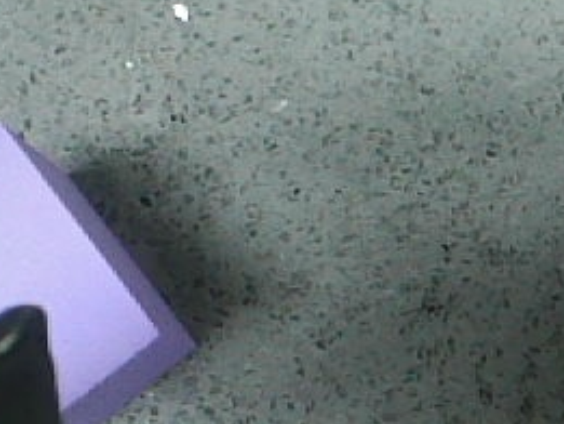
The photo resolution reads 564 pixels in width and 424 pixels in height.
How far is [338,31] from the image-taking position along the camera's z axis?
1.000 feet

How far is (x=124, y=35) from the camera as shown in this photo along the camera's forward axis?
1.008 feet

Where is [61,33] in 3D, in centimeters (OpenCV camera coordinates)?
(-6.2, -5.1, 30.8)

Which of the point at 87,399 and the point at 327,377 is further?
the point at 327,377

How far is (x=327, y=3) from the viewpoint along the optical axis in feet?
1.005

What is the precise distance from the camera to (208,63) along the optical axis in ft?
1.001

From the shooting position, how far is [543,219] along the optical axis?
294 mm

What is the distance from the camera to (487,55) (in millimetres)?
302

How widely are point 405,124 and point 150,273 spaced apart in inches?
3.17

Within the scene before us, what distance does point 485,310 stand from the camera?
0.953 feet

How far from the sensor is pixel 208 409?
290mm

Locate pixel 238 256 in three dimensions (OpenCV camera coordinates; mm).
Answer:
(-11, 12, 296)

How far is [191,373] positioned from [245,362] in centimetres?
1.4

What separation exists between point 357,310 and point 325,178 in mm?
37

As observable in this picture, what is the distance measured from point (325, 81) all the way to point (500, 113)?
0.168 feet

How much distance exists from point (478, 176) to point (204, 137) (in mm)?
78

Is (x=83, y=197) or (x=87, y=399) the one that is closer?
(x=87, y=399)

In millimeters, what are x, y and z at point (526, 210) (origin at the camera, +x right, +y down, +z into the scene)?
(68, 0, 294)

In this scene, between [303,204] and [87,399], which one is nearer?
[87,399]

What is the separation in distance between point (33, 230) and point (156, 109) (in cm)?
7.5

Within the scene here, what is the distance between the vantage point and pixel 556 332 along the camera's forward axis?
0.289 metres
